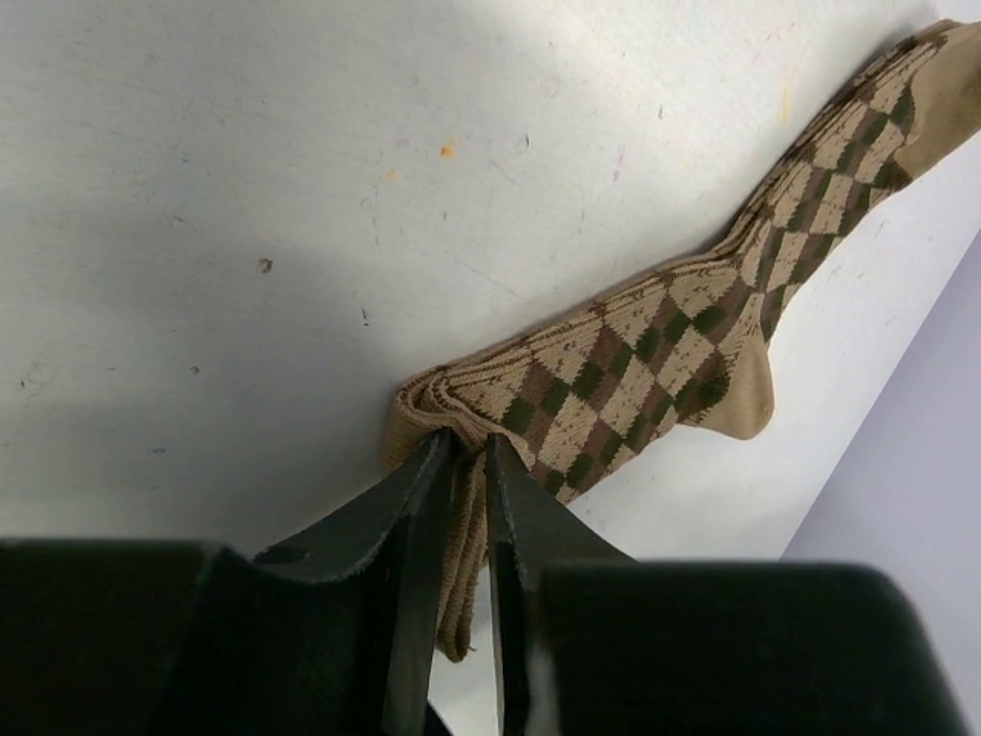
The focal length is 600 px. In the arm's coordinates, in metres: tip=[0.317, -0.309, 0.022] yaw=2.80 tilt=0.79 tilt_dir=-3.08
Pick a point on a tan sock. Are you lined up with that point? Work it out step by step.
Tan sock: at (662, 353)
Spot straight below the gripper: (460, 440)
Offset right in the image ~ 0.086 m
Offset up in the image ~ -0.010 m, after correcting for the viewing angle (in raw pixels, the point is above the landing spot)
Image right, in the arm's axes = (cos(yaw), sin(yaw)) = (cos(2.80), sin(2.80)) = (-0.942, 0.335)
Image up, in the arm's axes = (-sin(yaw), cos(yaw)) = (-0.335, -0.942)
Move = offset right * image right + offset up * image up = 0.086 * (-0.942, 0.335) + (-0.010) * (-0.335, -0.942) = (-0.078, 0.038) m
Target = tip + move = (0.317, -0.309) + (-0.078, 0.038) = (0.239, -0.271) m
Distance to move = sqrt((-0.078)**2 + 0.038**2) = 0.087 m
Lined up (within 0.02 m)? 0.087 >= 0.02, so no
